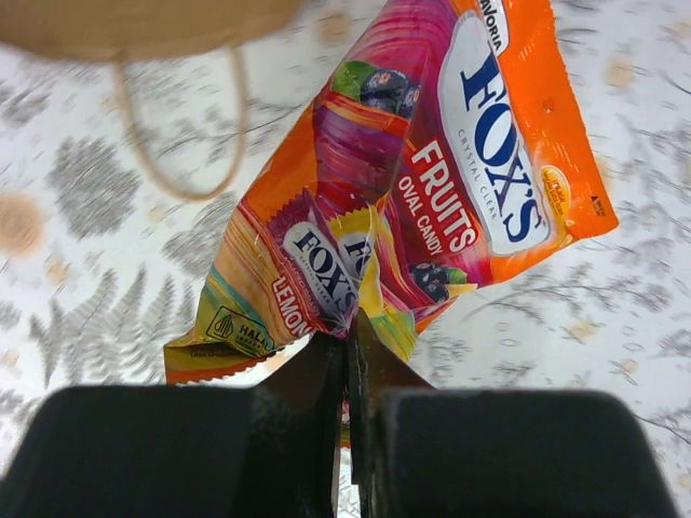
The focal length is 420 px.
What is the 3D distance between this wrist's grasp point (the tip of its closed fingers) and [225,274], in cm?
5.1

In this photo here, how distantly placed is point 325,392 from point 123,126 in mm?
252

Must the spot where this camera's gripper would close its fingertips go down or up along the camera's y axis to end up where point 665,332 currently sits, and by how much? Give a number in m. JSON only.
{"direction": "down", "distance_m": 0.025}

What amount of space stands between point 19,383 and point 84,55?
219 mm

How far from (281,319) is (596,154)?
0.763 feet

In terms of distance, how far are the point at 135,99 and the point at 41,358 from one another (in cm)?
18.3

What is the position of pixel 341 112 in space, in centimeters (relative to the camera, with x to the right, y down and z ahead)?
(-0.2, -3.8, 10.7)

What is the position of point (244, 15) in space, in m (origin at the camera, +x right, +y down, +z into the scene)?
(-0.061, -0.146, 0.246)

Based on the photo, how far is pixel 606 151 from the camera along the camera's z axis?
0.823 feet

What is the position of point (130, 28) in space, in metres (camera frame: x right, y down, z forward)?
(-0.131, -0.141, 0.249)

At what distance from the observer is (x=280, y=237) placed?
107 millimetres

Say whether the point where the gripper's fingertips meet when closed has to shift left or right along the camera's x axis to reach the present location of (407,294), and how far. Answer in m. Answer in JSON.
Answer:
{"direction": "right", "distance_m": 0.019}

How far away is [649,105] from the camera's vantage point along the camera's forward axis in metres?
0.247

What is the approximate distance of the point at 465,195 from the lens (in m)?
0.129

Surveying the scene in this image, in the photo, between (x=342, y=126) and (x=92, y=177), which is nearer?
(x=342, y=126)

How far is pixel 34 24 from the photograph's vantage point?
253 millimetres

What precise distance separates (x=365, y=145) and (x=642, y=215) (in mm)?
229

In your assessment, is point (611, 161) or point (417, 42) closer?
point (417, 42)

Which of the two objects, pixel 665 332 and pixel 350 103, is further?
pixel 665 332

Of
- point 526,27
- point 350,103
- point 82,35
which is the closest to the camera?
point 350,103

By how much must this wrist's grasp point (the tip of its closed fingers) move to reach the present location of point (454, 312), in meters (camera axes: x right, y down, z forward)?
(0.067, 0.012, 0.118)

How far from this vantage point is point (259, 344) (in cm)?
11.3

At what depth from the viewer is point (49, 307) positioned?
0.277 metres

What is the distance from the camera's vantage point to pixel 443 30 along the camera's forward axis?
0.113 metres

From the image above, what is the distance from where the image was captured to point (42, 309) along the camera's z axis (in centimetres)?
27.7

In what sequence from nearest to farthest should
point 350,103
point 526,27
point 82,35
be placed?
point 350,103, point 526,27, point 82,35

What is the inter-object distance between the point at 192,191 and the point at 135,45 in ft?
0.301
